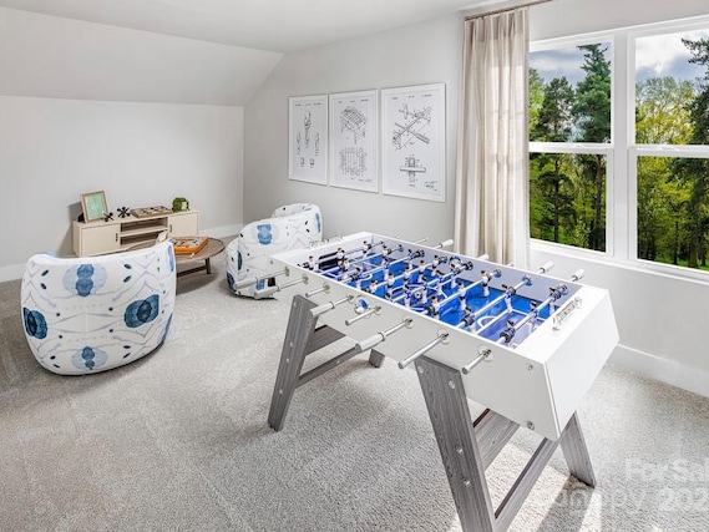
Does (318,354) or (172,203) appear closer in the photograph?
(318,354)

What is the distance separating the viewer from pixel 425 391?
1489 mm

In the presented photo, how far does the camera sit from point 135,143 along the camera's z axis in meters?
5.08

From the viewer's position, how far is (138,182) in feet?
17.0

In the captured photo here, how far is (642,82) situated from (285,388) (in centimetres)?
270

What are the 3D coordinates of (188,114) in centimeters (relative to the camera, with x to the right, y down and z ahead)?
(-203, -186, 548)

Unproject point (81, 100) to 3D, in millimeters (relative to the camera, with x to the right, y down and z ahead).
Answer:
(-2809, -1705, 4609)

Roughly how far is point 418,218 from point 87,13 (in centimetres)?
304

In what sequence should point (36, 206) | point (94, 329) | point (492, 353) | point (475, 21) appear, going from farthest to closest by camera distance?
point (36, 206)
point (475, 21)
point (94, 329)
point (492, 353)

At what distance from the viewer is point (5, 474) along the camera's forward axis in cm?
190

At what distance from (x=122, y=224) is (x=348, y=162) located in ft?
8.36

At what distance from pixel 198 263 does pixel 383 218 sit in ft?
6.88

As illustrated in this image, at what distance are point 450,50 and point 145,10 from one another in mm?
2326

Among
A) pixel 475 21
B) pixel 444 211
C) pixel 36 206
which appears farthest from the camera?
pixel 36 206

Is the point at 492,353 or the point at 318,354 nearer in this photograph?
the point at 492,353

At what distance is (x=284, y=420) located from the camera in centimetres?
224

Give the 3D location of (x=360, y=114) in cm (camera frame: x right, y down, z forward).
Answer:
(6, -147, 432)

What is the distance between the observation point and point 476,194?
3.28 metres

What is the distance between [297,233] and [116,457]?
2.39 metres

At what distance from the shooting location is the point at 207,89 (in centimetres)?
524

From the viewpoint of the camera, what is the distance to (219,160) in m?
5.89

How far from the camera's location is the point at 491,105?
312 centimetres

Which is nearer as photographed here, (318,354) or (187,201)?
(318,354)
